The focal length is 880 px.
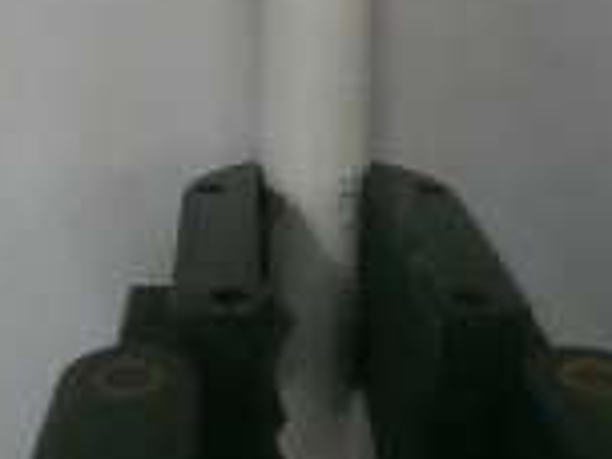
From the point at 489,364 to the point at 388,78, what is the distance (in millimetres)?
45

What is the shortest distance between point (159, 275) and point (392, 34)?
0.043 meters

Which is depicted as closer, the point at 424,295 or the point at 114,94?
the point at 424,295

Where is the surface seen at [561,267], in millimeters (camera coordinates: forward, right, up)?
(116, 32, -5)

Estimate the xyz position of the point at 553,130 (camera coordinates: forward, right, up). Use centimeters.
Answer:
(11.6, 3.2, 1.3)

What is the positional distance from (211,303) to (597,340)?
61 millimetres

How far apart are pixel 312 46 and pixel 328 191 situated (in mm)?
16

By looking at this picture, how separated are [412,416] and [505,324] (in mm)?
13

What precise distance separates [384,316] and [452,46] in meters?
0.042

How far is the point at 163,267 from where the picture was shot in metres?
0.112

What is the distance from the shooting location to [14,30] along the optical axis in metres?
0.109

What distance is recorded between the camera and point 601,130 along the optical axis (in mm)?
116

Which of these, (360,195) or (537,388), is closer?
(537,388)

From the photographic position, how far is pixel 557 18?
11.6 centimetres

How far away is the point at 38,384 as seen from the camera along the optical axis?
0.109m

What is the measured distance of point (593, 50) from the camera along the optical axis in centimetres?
11.6

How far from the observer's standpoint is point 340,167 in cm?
9.4

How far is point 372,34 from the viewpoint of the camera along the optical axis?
110 mm

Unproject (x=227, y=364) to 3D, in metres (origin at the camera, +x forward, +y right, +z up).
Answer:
(0.076, -0.007, -0.012)

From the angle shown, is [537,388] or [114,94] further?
[114,94]

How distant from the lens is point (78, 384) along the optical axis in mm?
70
